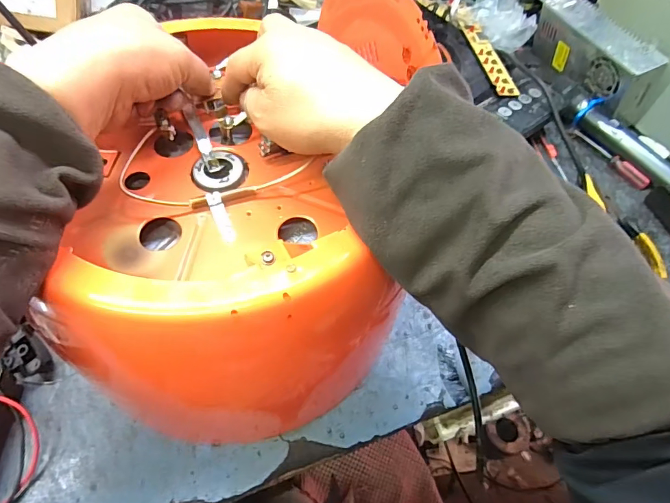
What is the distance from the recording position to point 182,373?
319 millimetres

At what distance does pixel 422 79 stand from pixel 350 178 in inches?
2.60

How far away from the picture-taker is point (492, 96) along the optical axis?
60.0 cm

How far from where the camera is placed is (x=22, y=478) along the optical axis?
1.170ft

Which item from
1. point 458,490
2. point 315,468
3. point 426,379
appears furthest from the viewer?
point 458,490

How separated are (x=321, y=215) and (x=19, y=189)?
0.632 feet

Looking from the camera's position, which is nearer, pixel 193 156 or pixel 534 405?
pixel 534 405

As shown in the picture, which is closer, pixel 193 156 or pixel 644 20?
pixel 193 156

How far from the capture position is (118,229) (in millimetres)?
313

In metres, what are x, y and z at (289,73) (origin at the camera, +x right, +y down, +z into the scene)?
(-0.029, -0.113, 0.270)

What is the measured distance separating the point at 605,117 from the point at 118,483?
2.488 ft

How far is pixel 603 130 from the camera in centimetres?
64.6

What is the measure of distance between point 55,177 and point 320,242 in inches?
5.77

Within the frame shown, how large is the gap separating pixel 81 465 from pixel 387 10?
0.476 metres

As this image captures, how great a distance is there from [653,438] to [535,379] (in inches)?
2.13

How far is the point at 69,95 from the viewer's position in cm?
23.4

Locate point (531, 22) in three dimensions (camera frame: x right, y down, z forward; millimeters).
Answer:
(289, -340, 645)

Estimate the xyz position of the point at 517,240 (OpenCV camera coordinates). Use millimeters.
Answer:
(97, -6, 238)

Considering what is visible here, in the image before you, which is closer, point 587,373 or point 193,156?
point 587,373

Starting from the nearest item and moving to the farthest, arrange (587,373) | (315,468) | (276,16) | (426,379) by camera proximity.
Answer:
(587,373), (276,16), (426,379), (315,468)

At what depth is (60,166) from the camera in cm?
22.1

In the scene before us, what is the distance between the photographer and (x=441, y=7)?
29.09 inches

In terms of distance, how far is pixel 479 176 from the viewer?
23.4 centimetres
